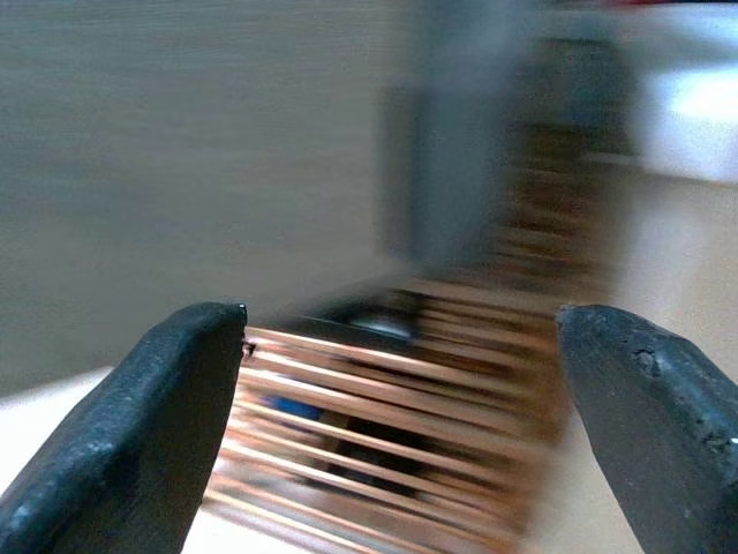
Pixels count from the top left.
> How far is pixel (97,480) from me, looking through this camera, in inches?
2.1 inches.
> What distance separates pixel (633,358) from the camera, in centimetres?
7.3 centimetres.
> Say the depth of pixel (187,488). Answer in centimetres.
7.3 centimetres.
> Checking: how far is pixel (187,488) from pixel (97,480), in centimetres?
2.1 centimetres.
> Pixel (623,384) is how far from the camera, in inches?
3.0 inches.
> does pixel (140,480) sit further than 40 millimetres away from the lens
Yes.
